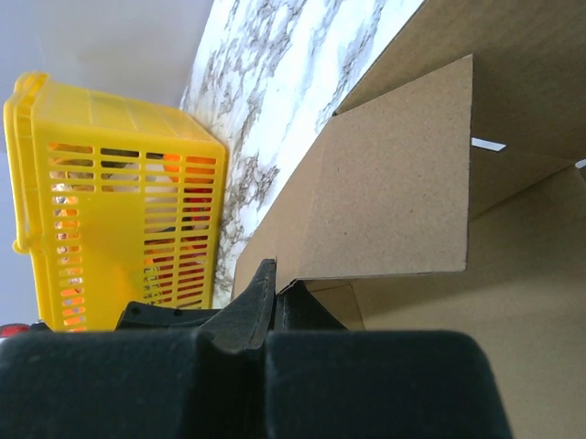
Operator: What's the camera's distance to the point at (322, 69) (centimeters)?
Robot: 30.1 cm
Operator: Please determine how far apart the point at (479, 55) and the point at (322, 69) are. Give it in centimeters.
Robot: 23.0 cm
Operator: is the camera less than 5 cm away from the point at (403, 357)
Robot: yes
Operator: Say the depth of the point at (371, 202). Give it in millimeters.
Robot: 90 mm
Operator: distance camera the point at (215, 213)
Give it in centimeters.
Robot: 53.0 cm
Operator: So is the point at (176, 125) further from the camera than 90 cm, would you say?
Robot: no
